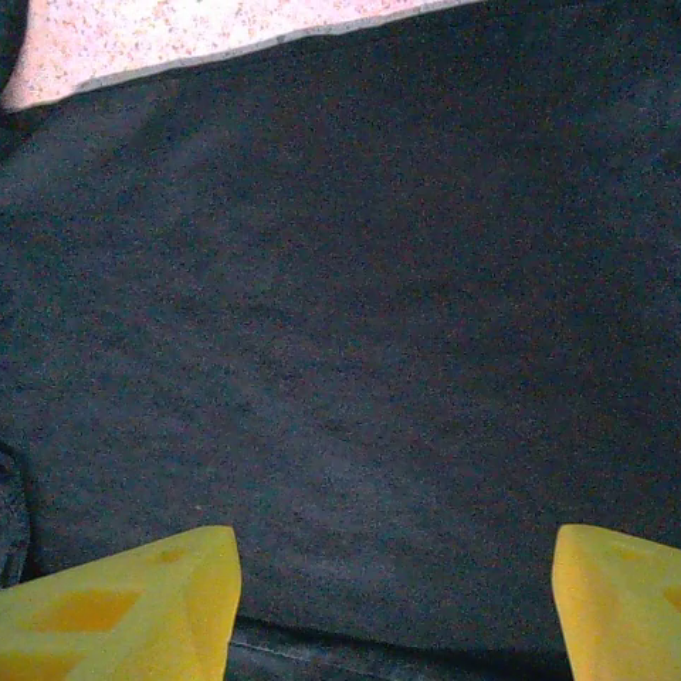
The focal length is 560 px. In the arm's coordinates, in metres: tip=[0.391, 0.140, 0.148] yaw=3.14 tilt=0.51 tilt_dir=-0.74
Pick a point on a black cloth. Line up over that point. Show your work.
Black cloth: at (399, 298)
Going straight down, the gripper lands at: (525, 396)
Offset right in the picture ≈ -0.051 m
Offset up in the picture ≈ 0.038 m
Picture right, in the arm's axes = (cos(yaw), sin(yaw)) = (cos(3.14), sin(3.14)) = (-1.000, 0.002)
Picture up, in the arm's axes = (-sin(yaw), cos(yaw)) = (-0.002, -1.000)
Move = offset right × picture right + offset up × picture up = -0.051 × (-1.000, 0.002) + 0.038 × (-0.002, -1.000) = (0.051, -0.038) m
Goal = tip + move = (0.391, 0.140) + (0.051, -0.038) = (0.442, 0.102) m
Distance to move = √(0.051² + (-0.038)²) = 0.064 m
Lined up before moving (within 0.02 m)? 0.064 ≥ 0.02, so no
